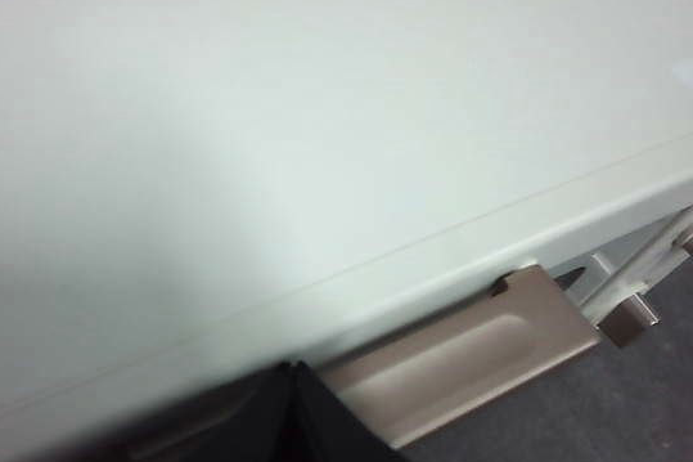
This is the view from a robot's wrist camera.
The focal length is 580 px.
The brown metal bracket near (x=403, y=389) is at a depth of 14 centimetres.
